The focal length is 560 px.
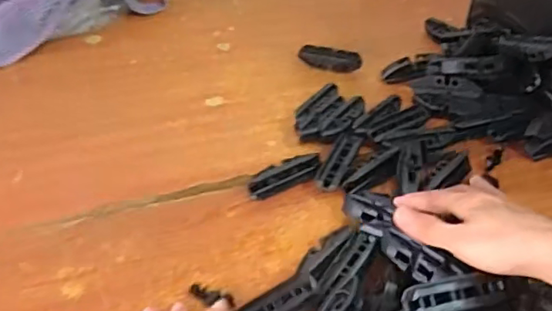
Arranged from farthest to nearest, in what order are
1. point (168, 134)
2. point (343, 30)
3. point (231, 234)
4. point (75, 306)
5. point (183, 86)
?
1. point (343, 30)
2. point (183, 86)
3. point (168, 134)
4. point (231, 234)
5. point (75, 306)

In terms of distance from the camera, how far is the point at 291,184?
0.492 m

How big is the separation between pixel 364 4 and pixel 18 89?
42.7 centimetres

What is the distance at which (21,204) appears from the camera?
477mm

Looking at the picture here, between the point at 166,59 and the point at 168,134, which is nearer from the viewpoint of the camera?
the point at 168,134

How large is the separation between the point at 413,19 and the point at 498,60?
0.193 metres

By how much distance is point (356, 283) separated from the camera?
0.384 meters

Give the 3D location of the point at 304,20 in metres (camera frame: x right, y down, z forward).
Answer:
(0.036, -0.170, 0.713)

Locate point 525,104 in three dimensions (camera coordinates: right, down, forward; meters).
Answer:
(0.263, -0.054, 0.569)

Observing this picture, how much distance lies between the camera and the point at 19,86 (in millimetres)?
603

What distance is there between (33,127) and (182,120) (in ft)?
0.450

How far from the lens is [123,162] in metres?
0.527

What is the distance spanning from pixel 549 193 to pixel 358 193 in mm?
178

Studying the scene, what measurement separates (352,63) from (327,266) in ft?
0.953

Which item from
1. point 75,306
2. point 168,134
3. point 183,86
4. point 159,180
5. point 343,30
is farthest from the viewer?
point 343,30

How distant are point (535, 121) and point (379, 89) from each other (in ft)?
0.555

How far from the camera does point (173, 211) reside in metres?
0.474

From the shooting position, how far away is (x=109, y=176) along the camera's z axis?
0.511m

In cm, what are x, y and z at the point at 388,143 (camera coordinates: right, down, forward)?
(10.6, -1.2, 51.9)

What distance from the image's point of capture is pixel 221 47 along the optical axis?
0.681 m

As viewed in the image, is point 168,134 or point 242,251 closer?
point 242,251

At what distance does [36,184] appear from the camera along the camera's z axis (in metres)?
0.497

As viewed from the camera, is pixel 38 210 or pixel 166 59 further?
pixel 166 59
